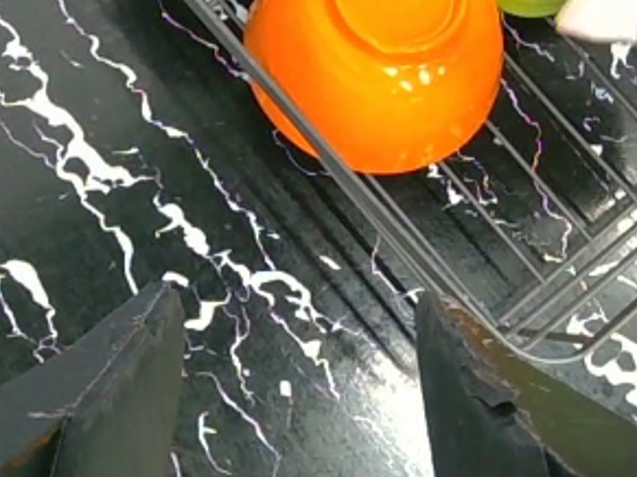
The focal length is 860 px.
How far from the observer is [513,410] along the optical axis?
0.094 meters

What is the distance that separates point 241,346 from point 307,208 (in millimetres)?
69

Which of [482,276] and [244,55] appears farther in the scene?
[482,276]

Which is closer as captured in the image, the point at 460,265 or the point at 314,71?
the point at 314,71

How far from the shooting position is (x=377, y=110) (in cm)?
34.1

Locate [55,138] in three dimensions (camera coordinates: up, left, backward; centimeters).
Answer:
(4.6, 12.0, -38.8)

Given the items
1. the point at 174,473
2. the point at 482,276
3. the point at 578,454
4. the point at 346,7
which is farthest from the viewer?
the point at 482,276

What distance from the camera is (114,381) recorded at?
100 mm

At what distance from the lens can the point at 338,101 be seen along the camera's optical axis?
1.122 feet

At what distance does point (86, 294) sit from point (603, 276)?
0.772 ft

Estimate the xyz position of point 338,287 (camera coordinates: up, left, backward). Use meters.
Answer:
(-0.022, -0.009, -0.388)

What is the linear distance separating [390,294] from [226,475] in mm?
107

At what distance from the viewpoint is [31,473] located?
0.071 metres

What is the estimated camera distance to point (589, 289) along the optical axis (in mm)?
396

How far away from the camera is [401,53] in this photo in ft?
1.082

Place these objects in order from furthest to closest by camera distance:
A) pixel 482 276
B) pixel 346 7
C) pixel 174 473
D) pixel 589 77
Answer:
pixel 589 77
pixel 482 276
pixel 174 473
pixel 346 7

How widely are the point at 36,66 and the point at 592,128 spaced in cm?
26.9

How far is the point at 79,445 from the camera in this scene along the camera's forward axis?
0.083 metres

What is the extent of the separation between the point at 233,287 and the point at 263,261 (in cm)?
1.8

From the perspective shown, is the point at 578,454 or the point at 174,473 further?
the point at 174,473

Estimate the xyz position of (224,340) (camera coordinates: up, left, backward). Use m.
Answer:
(-0.044, 0.041, -0.378)

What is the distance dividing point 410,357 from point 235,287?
0.276ft

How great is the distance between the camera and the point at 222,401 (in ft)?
1.220
